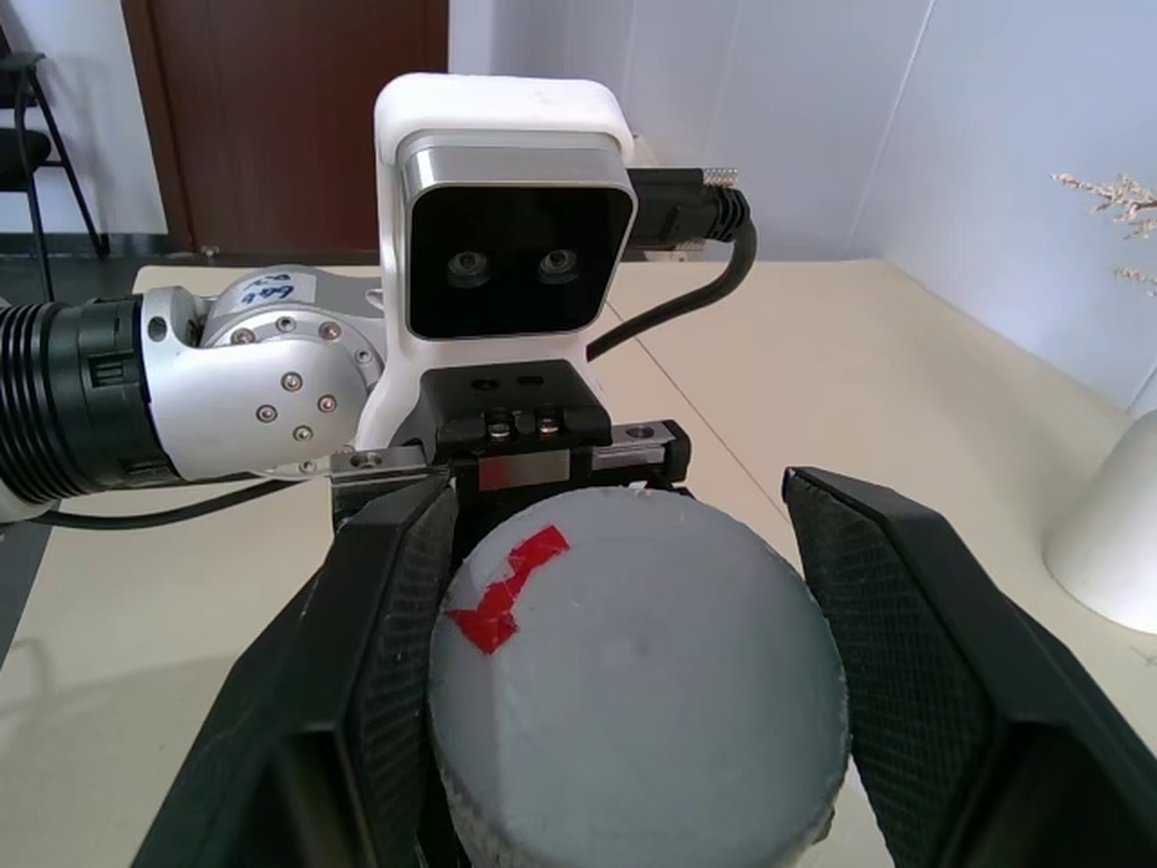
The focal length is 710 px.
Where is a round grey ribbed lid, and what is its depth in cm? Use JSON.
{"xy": [653, 718], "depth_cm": 7.2}
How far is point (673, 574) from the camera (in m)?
0.08
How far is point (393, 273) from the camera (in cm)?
13.9
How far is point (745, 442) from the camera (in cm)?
49.0
